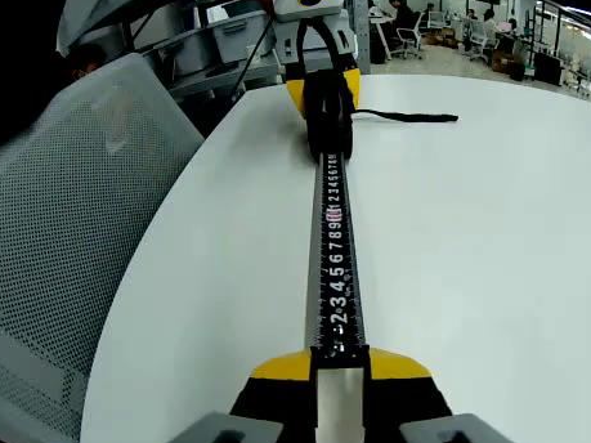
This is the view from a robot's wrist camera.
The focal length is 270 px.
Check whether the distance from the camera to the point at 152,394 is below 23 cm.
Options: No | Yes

Yes

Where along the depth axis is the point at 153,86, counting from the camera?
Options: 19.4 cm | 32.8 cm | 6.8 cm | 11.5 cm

32.8 cm

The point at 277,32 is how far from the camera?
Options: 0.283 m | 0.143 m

0.283 m

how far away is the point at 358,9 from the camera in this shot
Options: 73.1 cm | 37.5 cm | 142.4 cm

73.1 cm

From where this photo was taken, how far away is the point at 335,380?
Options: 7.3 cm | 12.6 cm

12.6 cm

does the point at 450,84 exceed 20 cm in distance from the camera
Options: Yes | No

Yes

